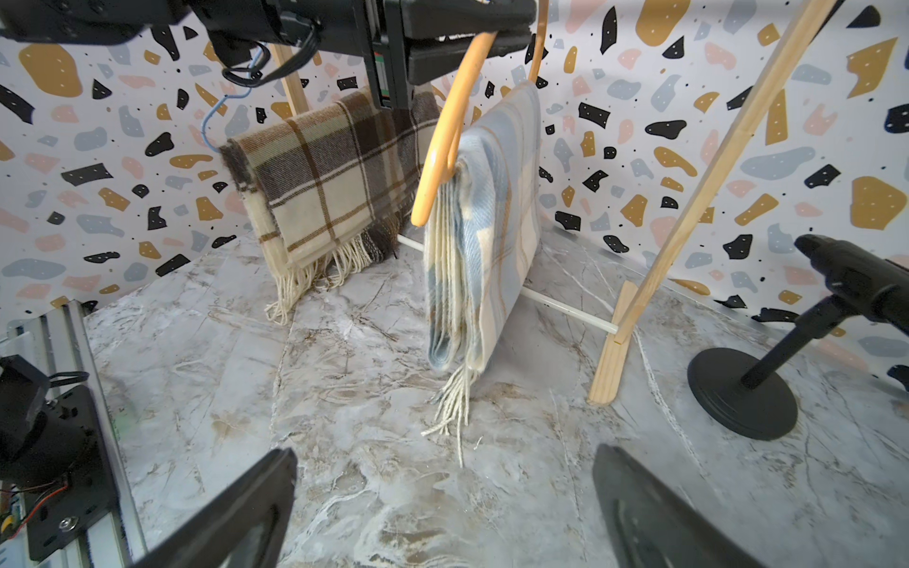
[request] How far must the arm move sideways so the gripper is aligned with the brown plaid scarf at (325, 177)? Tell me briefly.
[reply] About 18.2 centimeters left.
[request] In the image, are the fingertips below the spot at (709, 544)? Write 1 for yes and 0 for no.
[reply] 0.
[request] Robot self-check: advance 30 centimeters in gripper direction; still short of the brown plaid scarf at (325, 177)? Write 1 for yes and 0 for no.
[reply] 1
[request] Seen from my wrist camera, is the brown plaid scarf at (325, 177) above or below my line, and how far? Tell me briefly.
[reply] 0.9 centimeters up in the wrist view.
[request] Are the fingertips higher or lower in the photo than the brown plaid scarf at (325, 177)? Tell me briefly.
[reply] In the photo, the fingertips appear lower than the brown plaid scarf at (325, 177).
